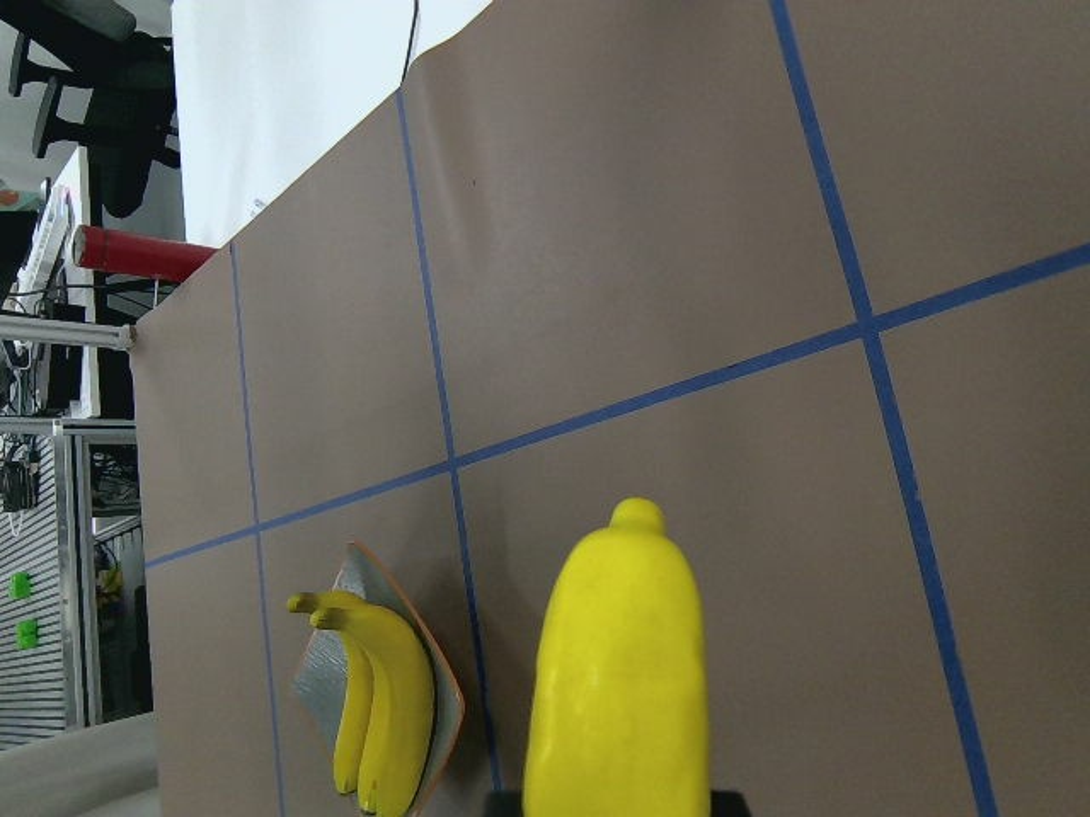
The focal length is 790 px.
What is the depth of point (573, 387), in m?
0.636
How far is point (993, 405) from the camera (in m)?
0.423
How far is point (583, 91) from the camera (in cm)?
63.7
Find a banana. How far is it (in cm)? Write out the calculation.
Position in the image: (619, 715)
Endpoints: (539, 657), (704, 657)
Apparent size = 704 - 539 = 165 px
Real size ≈ 3.1 cm
Distance from the camera = focal length * real size / apparent size = 790 * 3.1 / 165 = 14.8 cm
